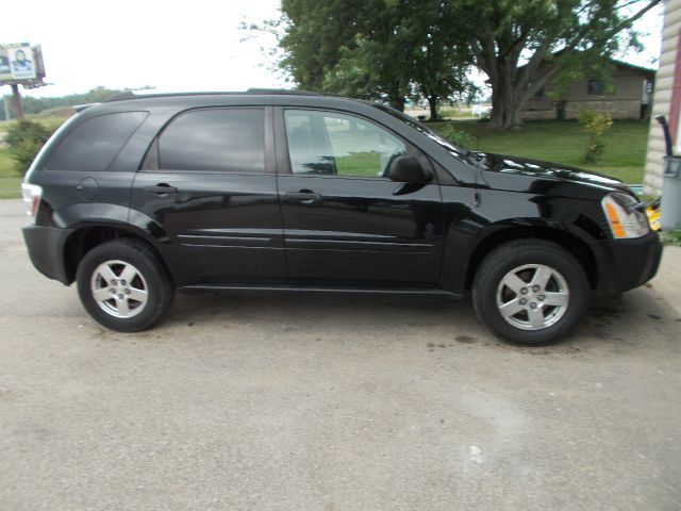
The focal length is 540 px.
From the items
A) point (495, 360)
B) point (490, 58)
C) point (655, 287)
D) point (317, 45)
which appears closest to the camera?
point (495, 360)

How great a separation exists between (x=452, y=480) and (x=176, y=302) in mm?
3353

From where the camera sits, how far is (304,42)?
19609mm

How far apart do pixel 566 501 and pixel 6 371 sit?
143 inches

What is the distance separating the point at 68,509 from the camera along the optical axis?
2426 millimetres

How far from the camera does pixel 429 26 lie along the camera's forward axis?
19.7 metres

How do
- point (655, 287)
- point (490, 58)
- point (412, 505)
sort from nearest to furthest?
point (412, 505) → point (655, 287) → point (490, 58)

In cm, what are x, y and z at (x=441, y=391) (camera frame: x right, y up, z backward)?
(63, -84, -339)

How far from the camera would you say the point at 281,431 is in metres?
3.01

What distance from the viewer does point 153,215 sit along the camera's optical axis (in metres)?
4.13

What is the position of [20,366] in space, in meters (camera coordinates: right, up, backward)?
(-2.27, -0.79, -3.87)

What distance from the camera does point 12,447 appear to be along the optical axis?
291cm

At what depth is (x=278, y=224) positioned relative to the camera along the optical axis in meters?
4.04

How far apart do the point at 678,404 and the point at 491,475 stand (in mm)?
1382

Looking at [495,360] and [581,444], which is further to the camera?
[495,360]

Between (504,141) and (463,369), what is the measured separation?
867 inches

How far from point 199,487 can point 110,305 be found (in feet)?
7.40

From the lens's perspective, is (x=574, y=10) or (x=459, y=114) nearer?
(x=574, y=10)

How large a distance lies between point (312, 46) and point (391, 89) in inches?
134

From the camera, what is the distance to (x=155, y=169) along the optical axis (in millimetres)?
4152

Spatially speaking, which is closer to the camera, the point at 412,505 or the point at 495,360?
the point at 412,505

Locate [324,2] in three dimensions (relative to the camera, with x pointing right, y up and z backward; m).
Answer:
(-0.56, 8.57, -18.47)

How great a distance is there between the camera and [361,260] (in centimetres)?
401
